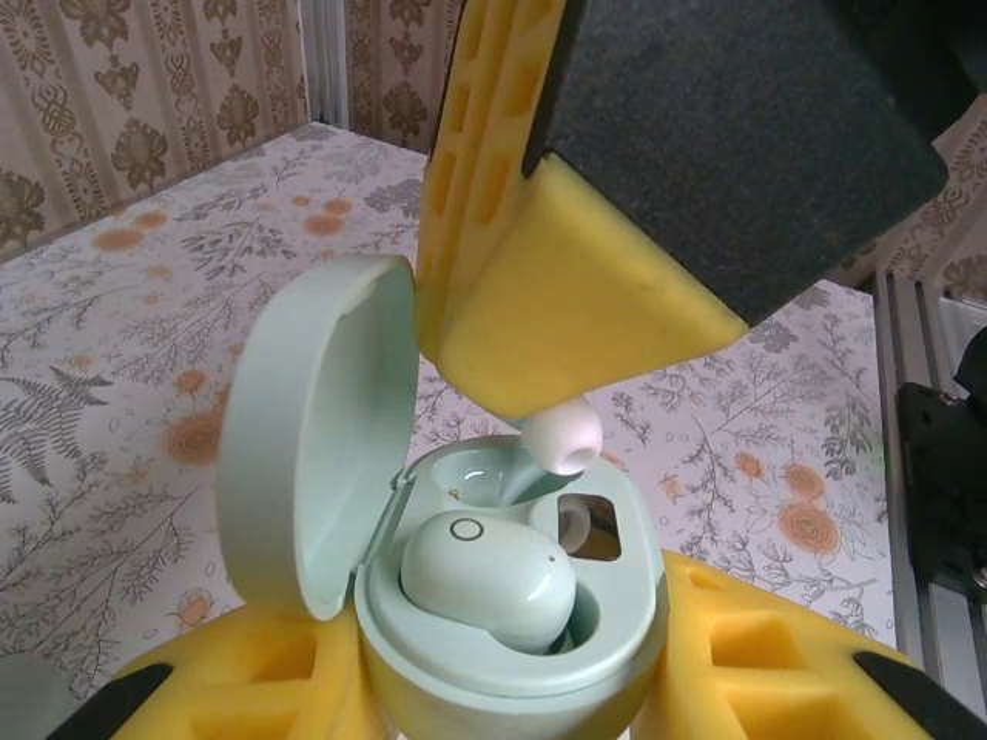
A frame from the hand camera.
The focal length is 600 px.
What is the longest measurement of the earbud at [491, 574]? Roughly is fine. 20 millimeters
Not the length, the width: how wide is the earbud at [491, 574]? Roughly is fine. 13 millimeters
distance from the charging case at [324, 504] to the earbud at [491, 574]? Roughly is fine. 25 millimeters
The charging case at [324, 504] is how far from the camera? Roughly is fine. 78 millimeters
